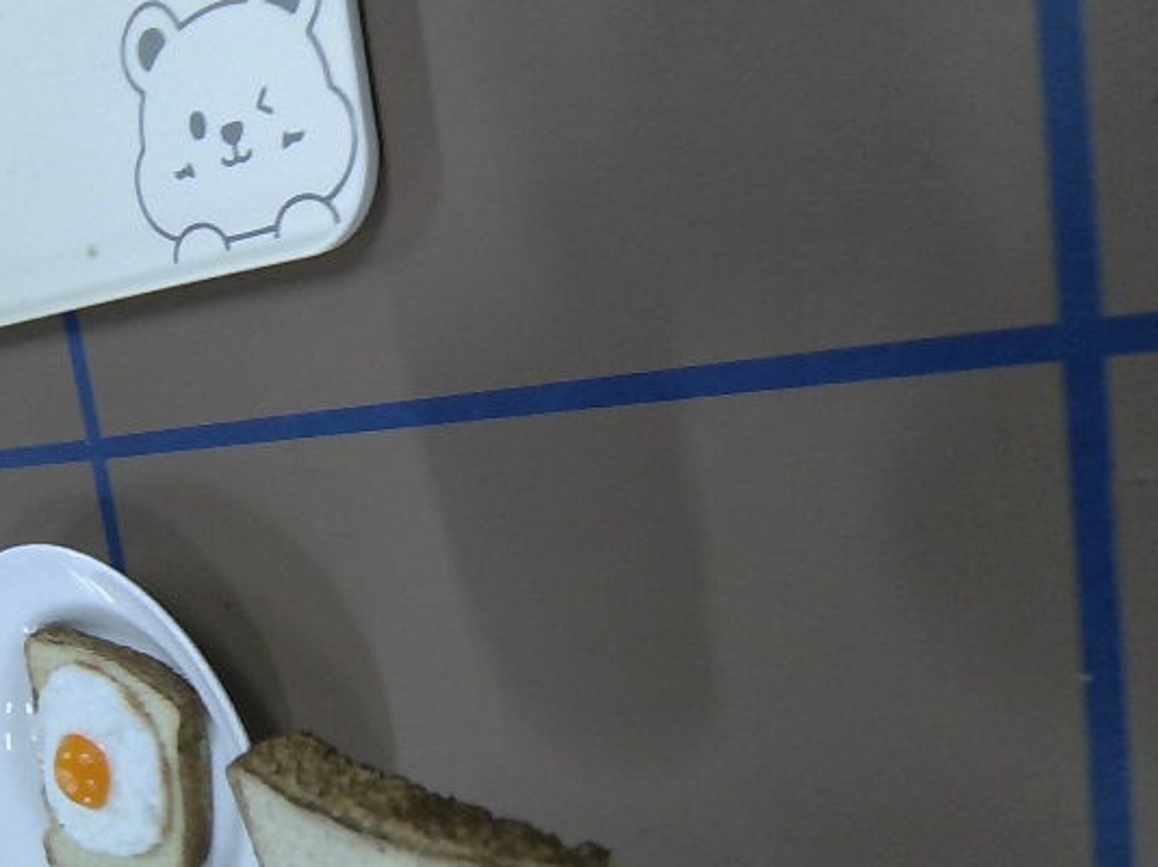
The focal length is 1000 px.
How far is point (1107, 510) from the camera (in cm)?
26.5
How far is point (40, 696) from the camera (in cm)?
47.9
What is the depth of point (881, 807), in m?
0.31
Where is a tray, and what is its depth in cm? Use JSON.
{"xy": [20, 154], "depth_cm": 45.5}
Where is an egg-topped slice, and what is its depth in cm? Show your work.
Pixel: (100, 751)
Edges: (92, 667), (111, 852)
Span in the image = √((111 - 92)² + (852 - 667)²) = 186 px
Real span ≈ 8.8 cm
Depth = focal length × real span / span in the image = 1000 × 8.8 / 186 = 47.3 cm
